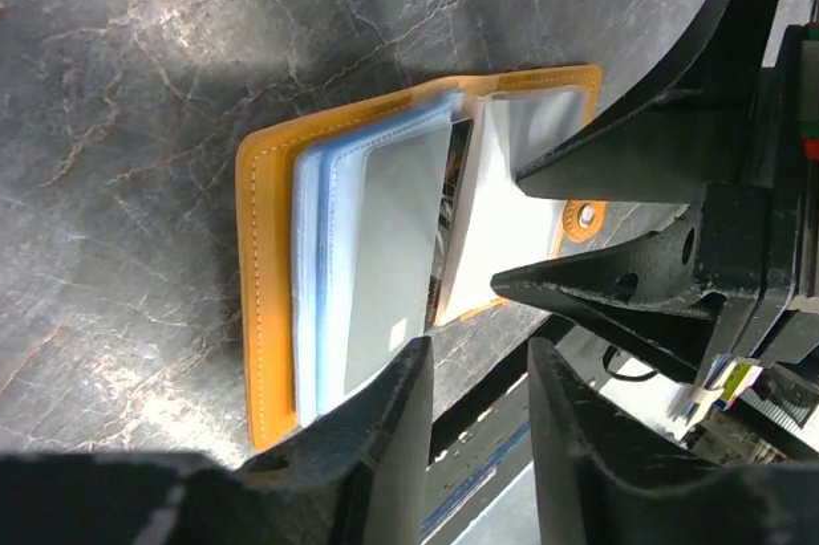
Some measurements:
Q1. Robot self-check: advance 24mm in gripper direction; still short of the card holder near (288, 147)?
A1. yes

Q2. Do you need to move left to be aligned with the card holder near (288, 147)?
A2. yes

